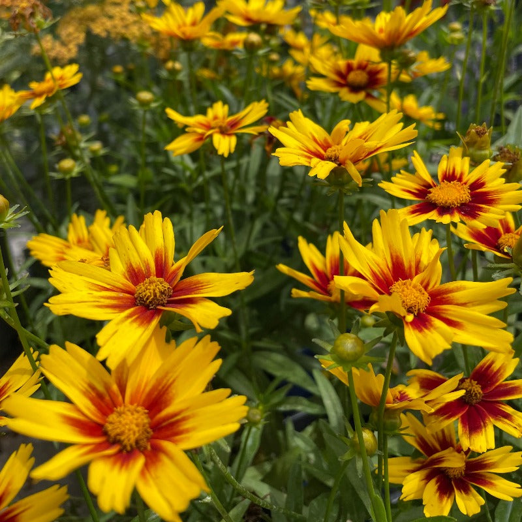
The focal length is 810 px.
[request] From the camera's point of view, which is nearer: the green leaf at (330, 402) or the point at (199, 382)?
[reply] The point at (199, 382) is nearer.
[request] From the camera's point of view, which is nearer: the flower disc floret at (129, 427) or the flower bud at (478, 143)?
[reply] The flower disc floret is nearer.
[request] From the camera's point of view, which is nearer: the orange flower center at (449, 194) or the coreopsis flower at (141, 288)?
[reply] The coreopsis flower is nearer.
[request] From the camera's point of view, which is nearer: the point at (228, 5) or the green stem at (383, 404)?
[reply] The green stem at (383, 404) is nearer.
